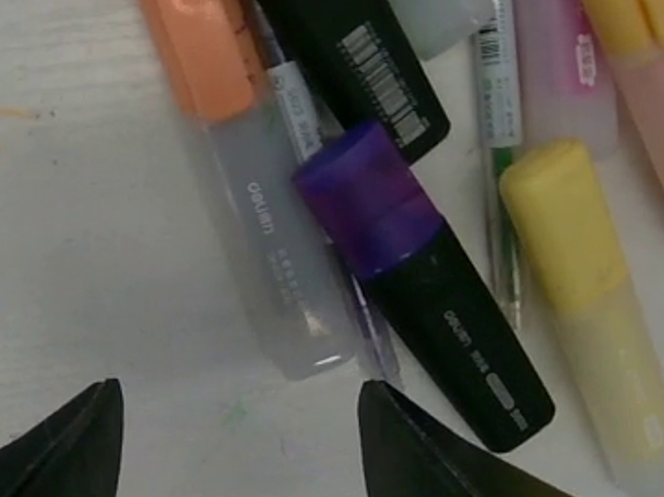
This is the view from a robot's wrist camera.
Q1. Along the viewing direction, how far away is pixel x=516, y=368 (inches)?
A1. 8.3 inches.

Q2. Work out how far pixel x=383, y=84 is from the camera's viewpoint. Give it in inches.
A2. 7.3 inches.

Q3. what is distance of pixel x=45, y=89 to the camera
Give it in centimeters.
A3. 18.2 centimeters.

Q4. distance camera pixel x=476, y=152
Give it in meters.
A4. 0.209 meters.

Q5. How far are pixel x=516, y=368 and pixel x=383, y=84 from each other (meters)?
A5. 0.088 meters.

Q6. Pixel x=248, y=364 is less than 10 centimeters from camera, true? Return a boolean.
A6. False

